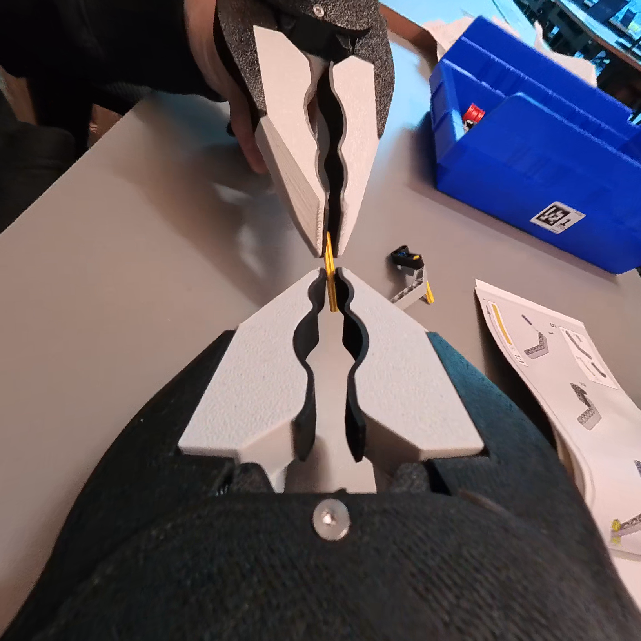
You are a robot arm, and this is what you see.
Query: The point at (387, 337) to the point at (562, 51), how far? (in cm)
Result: About 408.8 cm
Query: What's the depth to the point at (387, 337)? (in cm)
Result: About 9.2 cm
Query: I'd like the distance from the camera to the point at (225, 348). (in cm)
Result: About 9.0 cm
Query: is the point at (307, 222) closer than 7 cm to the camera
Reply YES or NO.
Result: NO
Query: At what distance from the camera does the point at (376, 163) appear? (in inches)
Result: About 11.8 in
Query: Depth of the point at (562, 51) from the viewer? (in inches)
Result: About 101.9 in
